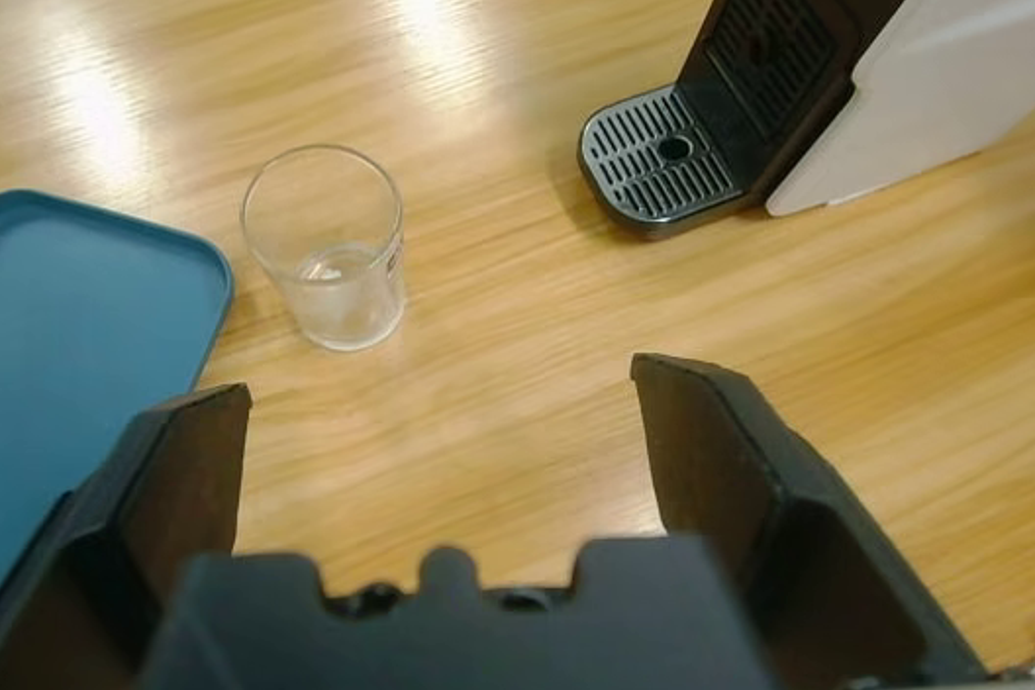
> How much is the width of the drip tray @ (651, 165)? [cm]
Somewhere near 7.5 centimetres.
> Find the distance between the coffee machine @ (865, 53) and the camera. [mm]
234 millimetres.
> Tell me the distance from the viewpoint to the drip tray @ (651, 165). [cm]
It's roughly 33.4 centimetres from the lens.
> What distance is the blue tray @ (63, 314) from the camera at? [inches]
I'd say 13.2 inches.
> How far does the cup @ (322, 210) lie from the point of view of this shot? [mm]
It's about 327 millimetres away.
